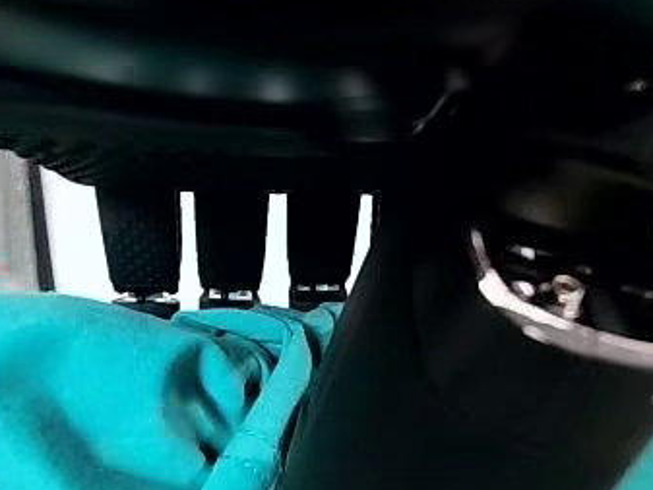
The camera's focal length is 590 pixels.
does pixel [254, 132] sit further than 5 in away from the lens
No.
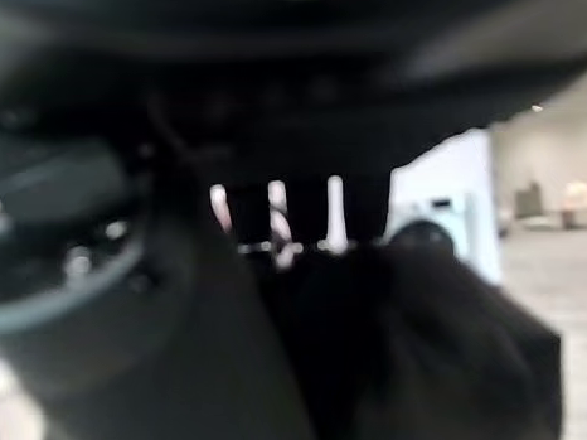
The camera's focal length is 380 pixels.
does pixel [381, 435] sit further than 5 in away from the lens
No.
